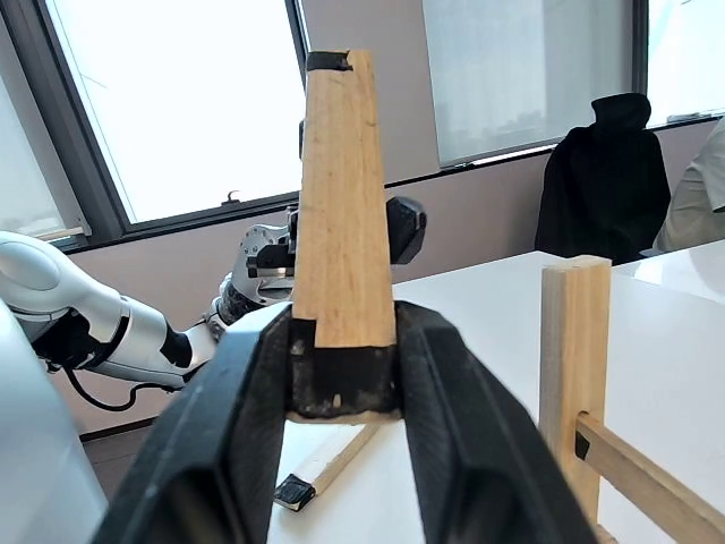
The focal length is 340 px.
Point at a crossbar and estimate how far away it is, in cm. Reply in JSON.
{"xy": [639, 472], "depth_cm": 17.3}
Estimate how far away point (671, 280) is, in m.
0.625
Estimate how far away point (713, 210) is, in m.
0.861
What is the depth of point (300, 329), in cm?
9.1
